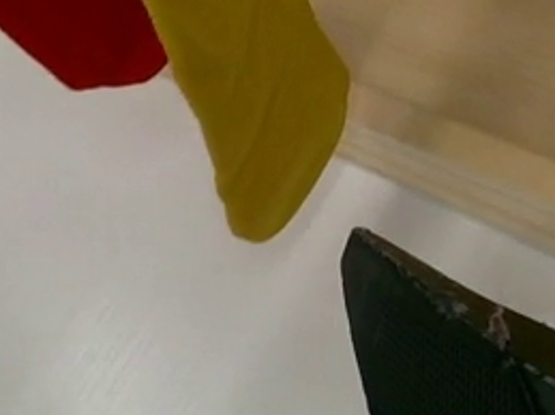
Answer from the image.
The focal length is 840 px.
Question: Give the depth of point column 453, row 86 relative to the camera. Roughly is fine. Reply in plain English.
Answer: From the viewpoint of this photo, point column 453, row 86 is 40 cm away.

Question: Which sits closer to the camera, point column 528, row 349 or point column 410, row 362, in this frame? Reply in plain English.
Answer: Comparing point column 528, row 349 with point column 410, row 362, the nearer to the camera is point column 528, row 349.

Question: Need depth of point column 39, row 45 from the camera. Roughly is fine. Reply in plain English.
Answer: As far as I can tell, point column 39, row 45 is 28 cm from the camera.

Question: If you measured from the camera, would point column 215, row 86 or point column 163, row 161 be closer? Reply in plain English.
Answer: Between point column 163, row 161 and point column 215, row 86, the nearer to the camera turns out to be point column 215, row 86.

